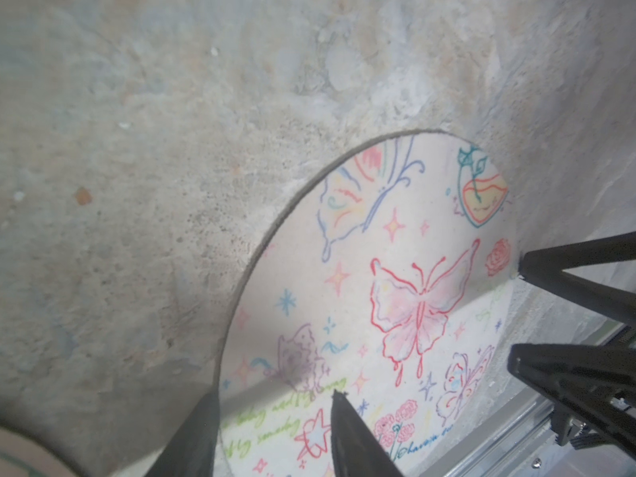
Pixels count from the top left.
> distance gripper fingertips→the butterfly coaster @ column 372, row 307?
50 mm
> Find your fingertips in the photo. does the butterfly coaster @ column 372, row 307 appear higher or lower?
higher
